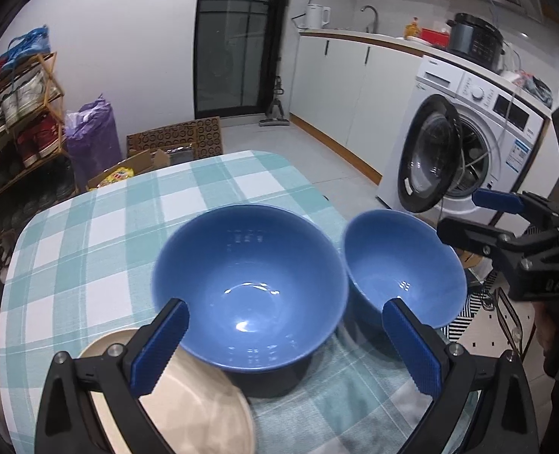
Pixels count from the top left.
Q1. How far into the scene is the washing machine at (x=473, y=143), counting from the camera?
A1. 86.0 cm

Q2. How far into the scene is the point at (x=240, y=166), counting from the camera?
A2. 49.0 cm

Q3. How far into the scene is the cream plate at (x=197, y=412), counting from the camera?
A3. 15.9 cm

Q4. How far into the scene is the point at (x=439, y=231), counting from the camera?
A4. 12.4 cm

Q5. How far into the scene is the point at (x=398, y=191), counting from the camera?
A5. 90.6 cm

